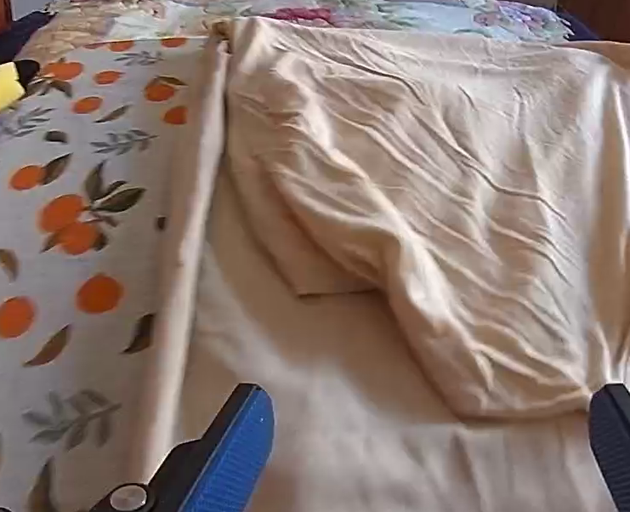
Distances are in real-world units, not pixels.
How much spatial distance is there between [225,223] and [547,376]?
0.15 metres

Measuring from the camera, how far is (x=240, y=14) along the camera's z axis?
1.09m

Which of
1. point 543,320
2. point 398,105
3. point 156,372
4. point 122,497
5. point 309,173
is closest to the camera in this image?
point 122,497

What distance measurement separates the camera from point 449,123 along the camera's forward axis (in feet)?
0.96

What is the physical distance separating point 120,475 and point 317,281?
0.11 m

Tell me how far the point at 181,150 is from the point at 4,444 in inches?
6.43

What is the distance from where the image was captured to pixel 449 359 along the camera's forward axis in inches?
7.14

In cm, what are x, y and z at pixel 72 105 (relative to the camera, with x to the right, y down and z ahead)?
(-15.8, -9.3, 30.1)

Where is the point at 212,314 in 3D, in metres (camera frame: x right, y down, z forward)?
(-0.040, 0.022, 0.201)

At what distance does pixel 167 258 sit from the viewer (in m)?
0.21

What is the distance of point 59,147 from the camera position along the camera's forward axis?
27.0cm

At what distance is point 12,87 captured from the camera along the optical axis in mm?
587

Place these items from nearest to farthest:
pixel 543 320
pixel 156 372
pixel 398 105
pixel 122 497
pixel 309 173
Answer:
pixel 122 497 < pixel 156 372 < pixel 543 320 < pixel 309 173 < pixel 398 105

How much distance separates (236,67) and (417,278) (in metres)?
0.18

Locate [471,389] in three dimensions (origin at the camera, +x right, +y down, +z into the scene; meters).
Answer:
(0.054, 0.047, 0.176)

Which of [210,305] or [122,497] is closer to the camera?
[122,497]

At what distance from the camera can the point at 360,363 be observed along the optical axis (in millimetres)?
188

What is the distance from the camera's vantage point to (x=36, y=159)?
0.26m

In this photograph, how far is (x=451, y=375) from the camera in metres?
0.18

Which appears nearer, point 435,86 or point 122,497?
point 122,497

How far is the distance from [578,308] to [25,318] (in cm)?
23.7

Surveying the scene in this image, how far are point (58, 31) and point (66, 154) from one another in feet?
2.51

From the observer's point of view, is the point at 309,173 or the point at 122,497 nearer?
the point at 122,497
